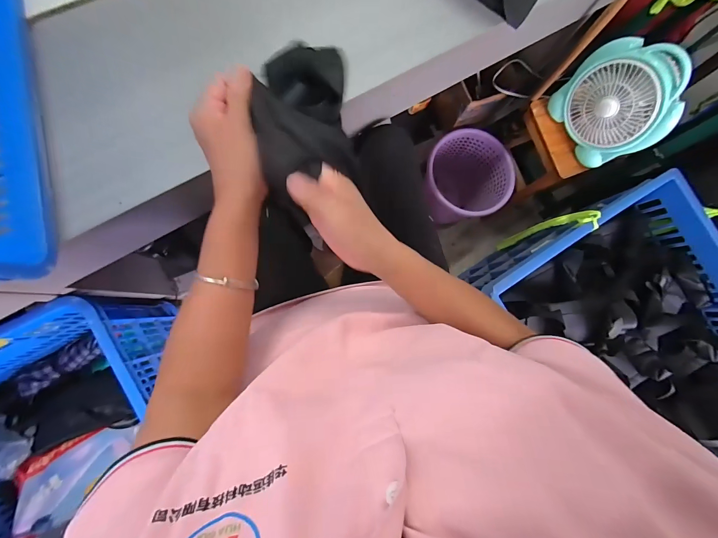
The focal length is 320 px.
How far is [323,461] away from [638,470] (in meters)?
0.17

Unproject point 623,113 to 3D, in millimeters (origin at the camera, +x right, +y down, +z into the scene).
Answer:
(587, -344, 703)

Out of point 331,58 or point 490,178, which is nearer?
point 331,58

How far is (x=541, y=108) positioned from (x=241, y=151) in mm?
863

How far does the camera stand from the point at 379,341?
0.32m

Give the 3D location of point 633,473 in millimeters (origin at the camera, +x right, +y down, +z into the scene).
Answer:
(145, 108, 167)

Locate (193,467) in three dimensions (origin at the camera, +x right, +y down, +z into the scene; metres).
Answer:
(-0.112, 0.134, 0.214)

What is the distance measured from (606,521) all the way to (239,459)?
20.7 cm

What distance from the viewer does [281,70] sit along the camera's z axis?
0.981ft

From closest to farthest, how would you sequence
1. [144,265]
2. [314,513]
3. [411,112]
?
[314,513] < [144,265] < [411,112]

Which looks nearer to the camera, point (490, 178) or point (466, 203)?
point (490, 178)

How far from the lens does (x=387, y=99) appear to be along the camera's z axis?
50.3 cm

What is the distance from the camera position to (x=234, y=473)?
0.664ft

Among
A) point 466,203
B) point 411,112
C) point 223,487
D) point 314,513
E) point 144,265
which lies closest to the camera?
point 314,513

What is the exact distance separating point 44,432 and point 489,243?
1352 millimetres

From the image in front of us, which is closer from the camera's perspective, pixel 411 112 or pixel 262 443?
pixel 262 443

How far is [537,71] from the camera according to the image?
0.90 m

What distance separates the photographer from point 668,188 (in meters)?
0.81

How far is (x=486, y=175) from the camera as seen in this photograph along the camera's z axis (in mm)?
1081

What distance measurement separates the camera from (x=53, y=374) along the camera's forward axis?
66.4 centimetres

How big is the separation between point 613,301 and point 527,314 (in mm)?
190

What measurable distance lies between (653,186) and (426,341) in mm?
868

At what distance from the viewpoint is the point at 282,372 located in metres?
0.27
